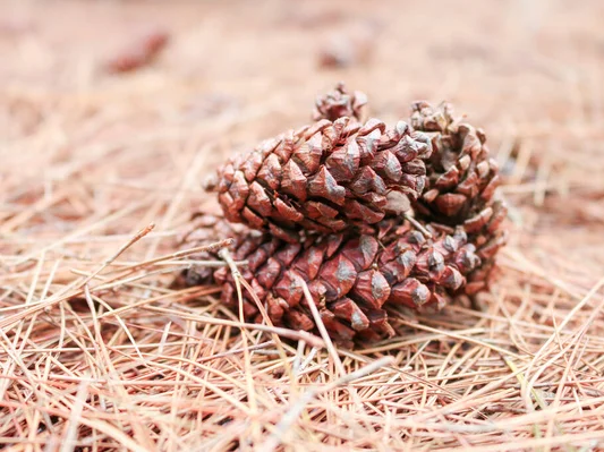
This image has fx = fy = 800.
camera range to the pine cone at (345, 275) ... 0.201 meters
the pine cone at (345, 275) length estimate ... 0.075 meters
